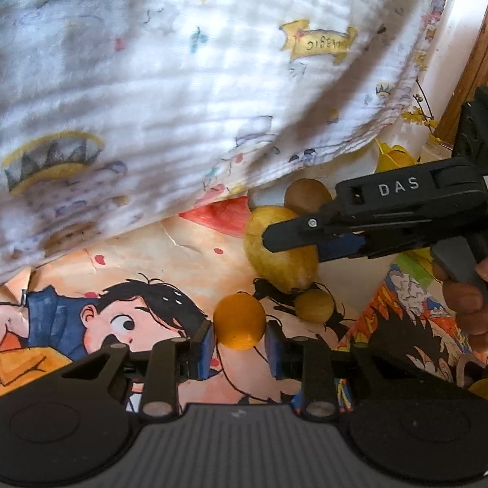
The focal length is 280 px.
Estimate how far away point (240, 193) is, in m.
0.220
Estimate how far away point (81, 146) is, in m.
0.078
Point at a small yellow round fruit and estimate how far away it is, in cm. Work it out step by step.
Position in the image: (314, 306)
Edge pixels: (307, 321), (321, 289)
Size in pixels = sqrt((321 - 307)**2 + (321 - 289)**2) = 35 px
True size ~ 2.6 cm
Depth = focal length * true size / size in pixels = 280 * 2.6 / 35 = 20.8 cm
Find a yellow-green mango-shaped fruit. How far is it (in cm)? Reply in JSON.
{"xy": [280, 259], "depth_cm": 18.6}
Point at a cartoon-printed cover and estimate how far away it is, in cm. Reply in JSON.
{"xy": [147, 300], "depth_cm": 17.0}
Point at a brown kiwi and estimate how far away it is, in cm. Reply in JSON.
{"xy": [306, 195], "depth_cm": 26.4}
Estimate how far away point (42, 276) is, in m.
0.146
